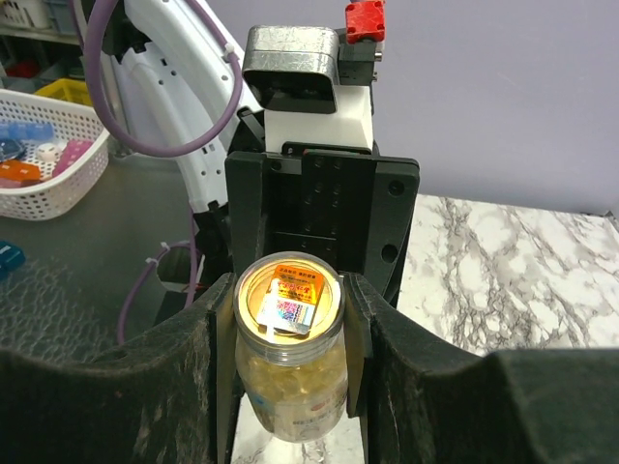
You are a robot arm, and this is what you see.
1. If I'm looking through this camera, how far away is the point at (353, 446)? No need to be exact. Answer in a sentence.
I'd estimate 43 centimeters.
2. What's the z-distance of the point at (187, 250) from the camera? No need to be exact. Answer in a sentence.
Its depth is about 59 centimeters.
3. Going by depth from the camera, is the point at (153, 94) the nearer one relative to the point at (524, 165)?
yes
